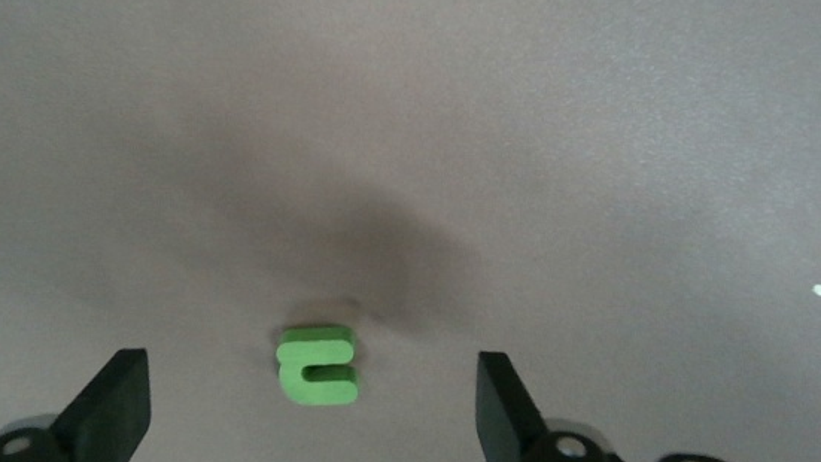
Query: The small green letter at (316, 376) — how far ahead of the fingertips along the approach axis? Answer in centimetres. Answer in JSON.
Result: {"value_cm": 1.8}
